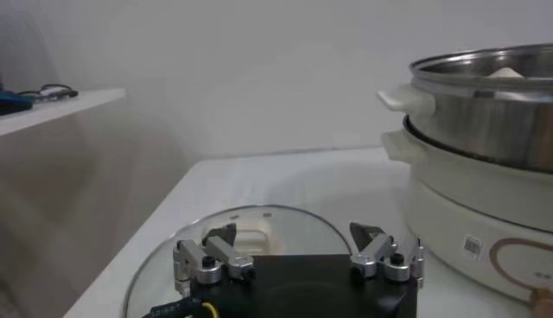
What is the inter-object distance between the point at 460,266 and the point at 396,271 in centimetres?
21.0

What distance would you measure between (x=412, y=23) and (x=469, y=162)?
442 millimetres

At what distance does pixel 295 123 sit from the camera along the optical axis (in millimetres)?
688

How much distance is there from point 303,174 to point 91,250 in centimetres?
77.9

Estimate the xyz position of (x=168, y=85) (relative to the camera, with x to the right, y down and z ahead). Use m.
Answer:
(-0.264, -0.181, 0.677)

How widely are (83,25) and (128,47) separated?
108 millimetres

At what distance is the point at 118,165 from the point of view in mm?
776

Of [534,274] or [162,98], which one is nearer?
[534,274]

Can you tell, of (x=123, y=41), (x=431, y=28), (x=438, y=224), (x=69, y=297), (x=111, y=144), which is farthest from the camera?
(x=69, y=297)

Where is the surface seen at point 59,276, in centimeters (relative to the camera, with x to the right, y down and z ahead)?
(-76.8, 40.1, 97.9)

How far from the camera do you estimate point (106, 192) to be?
81.5cm

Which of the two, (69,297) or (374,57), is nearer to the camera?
(374,57)

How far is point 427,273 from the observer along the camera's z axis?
325 mm

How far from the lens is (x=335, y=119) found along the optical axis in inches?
26.65

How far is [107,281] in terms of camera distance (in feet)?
1.231

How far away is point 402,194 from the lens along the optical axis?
1.593 feet

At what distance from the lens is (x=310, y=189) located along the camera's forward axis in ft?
1.772
